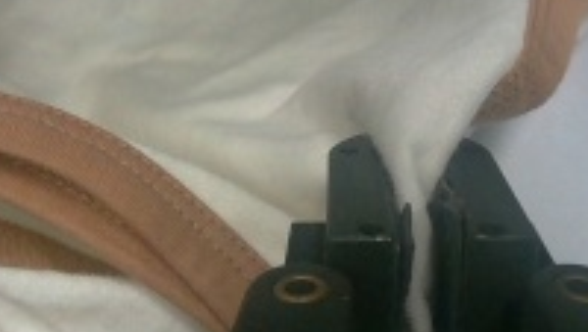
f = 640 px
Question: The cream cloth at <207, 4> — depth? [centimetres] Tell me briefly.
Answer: The distance between the lens and the cream cloth at <207, 4> is 20.7 cm.

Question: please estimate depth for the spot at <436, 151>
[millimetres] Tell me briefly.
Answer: Seen from the camera, the spot at <436, 151> lies at a depth of 98 mm.

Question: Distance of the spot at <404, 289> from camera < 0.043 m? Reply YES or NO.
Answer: NO.

